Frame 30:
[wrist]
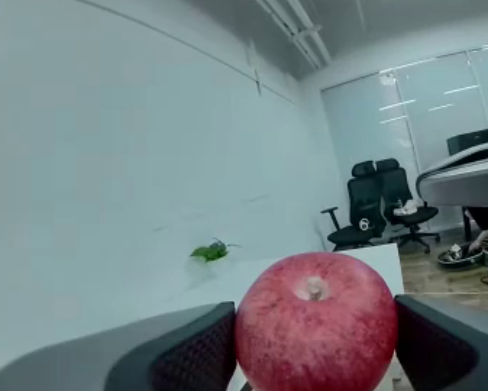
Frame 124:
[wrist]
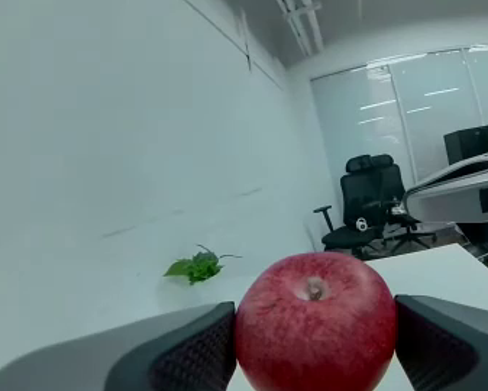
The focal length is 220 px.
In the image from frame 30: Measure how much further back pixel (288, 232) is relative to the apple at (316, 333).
That's about 1.83 metres.
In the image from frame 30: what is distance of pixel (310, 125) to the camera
Close to 2.96 metres.
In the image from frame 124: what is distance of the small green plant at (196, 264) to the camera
The depth is 0.71 metres.
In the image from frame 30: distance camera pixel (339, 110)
The camera is 2.71 metres from pixel (339, 110).
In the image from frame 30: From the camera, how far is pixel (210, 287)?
1.00 metres.
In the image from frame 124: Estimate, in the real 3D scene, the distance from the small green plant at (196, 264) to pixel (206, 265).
Roughly 0.04 metres.
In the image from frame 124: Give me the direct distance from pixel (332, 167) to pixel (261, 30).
roughly 1.86 metres
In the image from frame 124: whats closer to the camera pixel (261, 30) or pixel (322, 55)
Pixel (261, 30) is closest.
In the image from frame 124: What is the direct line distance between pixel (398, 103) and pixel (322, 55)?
It comes to 1.20 metres.
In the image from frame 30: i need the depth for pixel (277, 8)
Around 1.63 metres.
